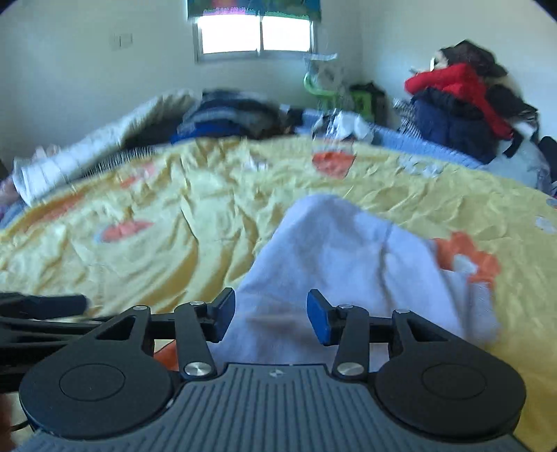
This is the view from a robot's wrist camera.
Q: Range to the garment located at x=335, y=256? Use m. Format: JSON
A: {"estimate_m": 0.227}
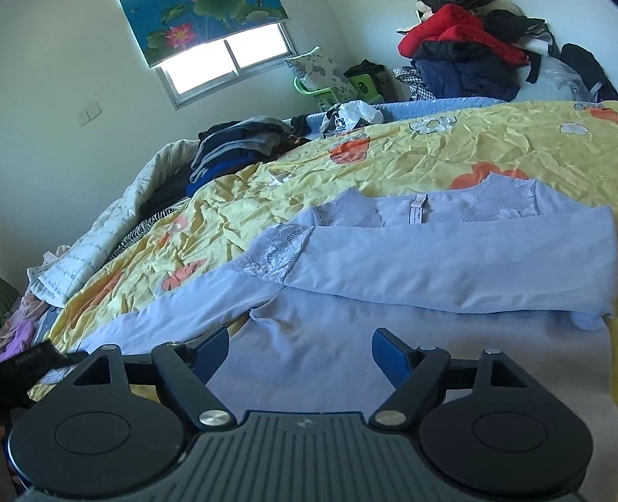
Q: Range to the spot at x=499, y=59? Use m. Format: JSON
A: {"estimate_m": 0.973}
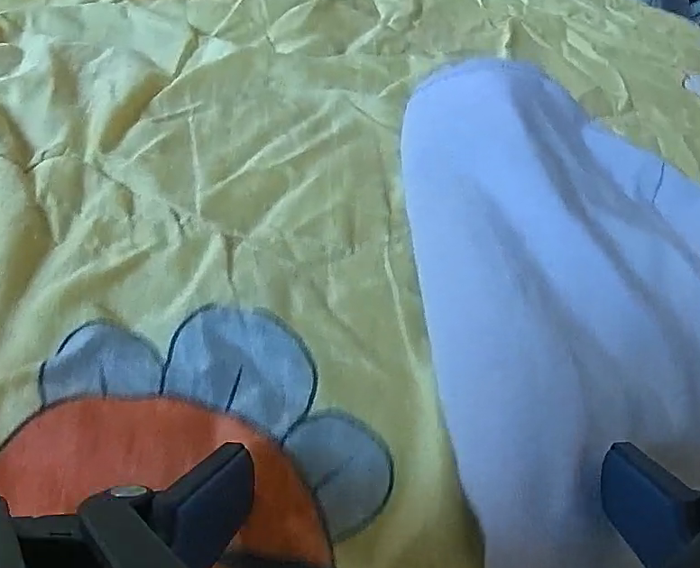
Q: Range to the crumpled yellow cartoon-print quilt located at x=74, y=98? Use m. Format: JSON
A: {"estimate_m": 0.248}
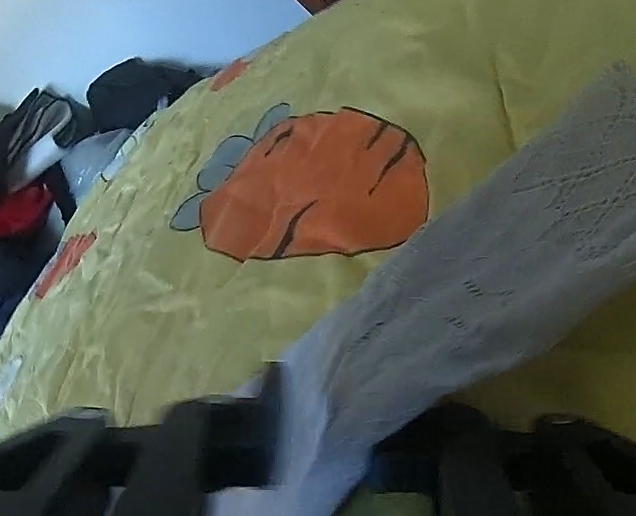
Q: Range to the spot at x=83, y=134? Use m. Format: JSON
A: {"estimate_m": 1.682}
